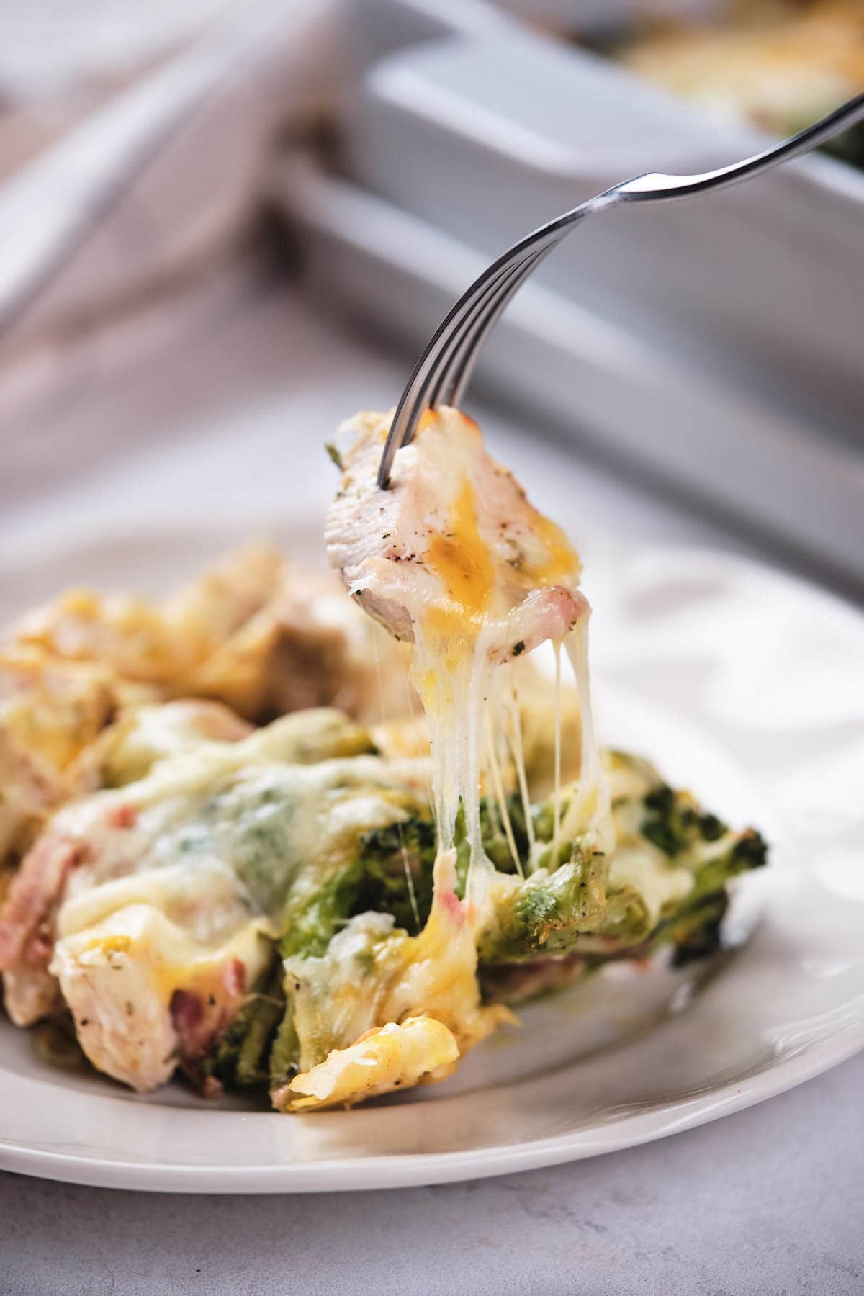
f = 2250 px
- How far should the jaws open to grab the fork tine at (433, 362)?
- 3 mm.
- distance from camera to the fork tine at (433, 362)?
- 407 mm.
